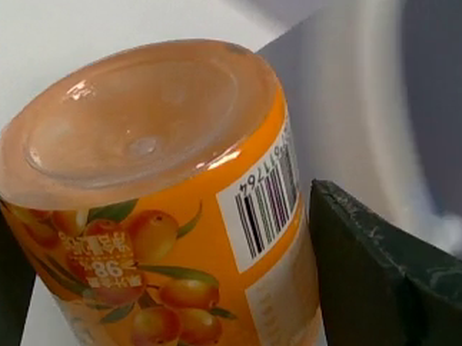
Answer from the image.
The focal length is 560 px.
how far from the orange bottle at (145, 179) are the gripper tips right now
(in m) Just the number. Answer: 0.054
